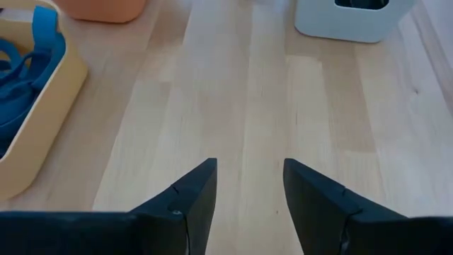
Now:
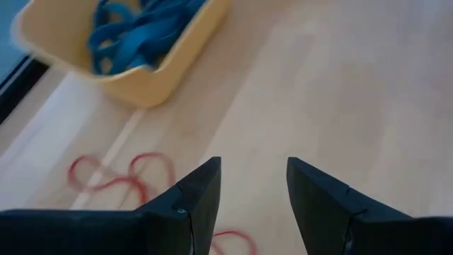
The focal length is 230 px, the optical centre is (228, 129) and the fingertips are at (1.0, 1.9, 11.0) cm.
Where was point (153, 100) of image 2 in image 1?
[15, 188]
